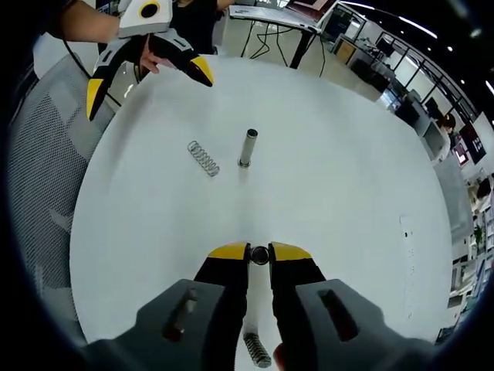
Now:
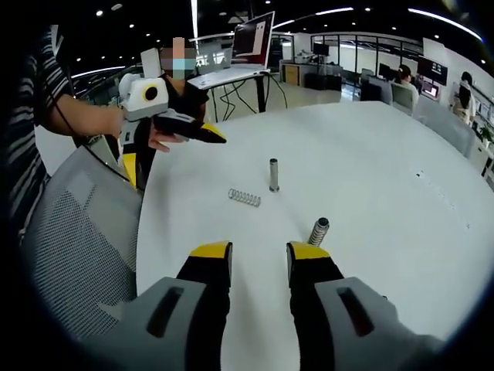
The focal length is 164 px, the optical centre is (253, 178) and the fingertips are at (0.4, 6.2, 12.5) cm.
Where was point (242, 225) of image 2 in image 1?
[187, 190]
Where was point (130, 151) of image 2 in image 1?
[99, 75]
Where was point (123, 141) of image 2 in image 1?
[100, 60]
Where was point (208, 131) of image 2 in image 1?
[195, 67]
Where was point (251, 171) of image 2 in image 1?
[228, 132]
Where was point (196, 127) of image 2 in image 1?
[186, 59]
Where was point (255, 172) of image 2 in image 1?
[232, 135]
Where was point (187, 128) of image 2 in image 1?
[177, 56]
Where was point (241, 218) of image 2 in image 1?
[190, 181]
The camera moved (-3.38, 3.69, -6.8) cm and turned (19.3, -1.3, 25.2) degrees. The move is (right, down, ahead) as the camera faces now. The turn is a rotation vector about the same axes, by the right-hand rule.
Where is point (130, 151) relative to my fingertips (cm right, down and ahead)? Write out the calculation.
Same point in image 1: (99, 75)
Lens distortion: too large to triangulate
Estimated depth ≈ 17.1 cm
Right of the camera ≈ -16.4 cm
Down from the camera ≈ -3.6 cm
Offset = (right, down, depth) - fingertips = (-16.4, -3.6, 17.1) - (0.4, 6.2, 12.5) = (-16.8, -9.8, 4.6) cm
Would closing now pinch that exact spot? no
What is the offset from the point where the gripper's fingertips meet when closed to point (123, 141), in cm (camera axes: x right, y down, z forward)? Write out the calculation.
Same point in image 1: (100, 60)
Lens distortion: too large to triangulate
Estimated depth ≈ 16.6 cm
Right of the camera ≈ -17.7 cm
Down from the camera ≈ -5.1 cm
Offset = (right, down, depth) - fingertips = (-17.7, -5.1, 16.6) - (0.4, 6.2, 12.5) = (-18.1, -11.3, 4.1) cm
Would closing now pinch that exact spot? no
